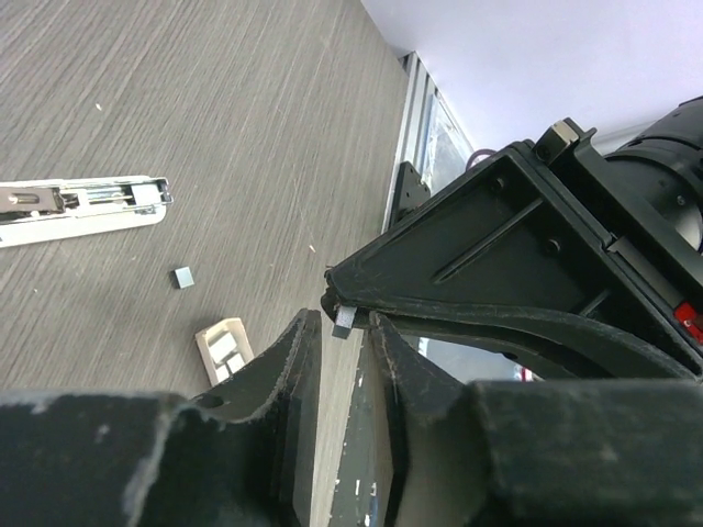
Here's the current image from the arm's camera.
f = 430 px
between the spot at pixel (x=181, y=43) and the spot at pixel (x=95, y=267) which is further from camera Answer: the spot at pixel (x=181, y=43)
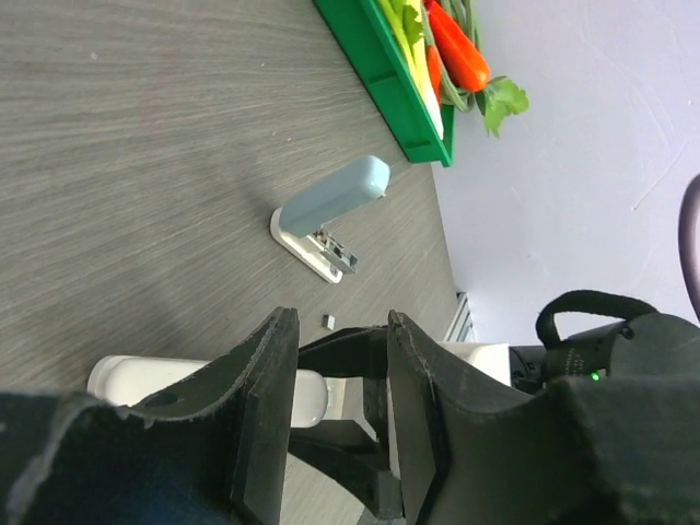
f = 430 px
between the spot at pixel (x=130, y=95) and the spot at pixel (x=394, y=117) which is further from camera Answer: the spot at pixel (x=394, y=117)
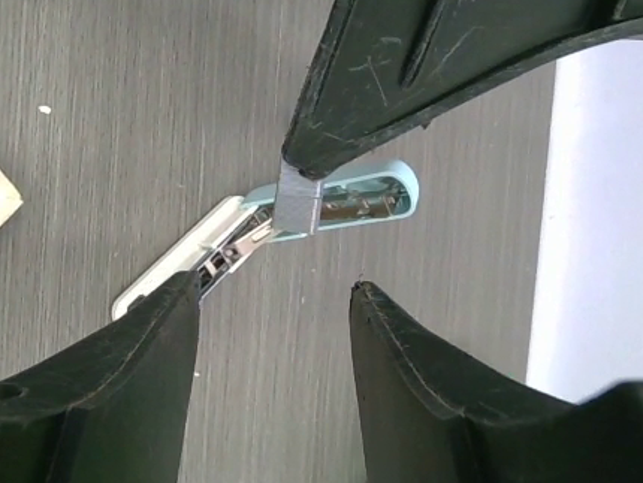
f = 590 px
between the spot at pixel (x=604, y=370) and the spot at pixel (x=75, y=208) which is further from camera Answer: the spot at pixel (x=604, y=370)
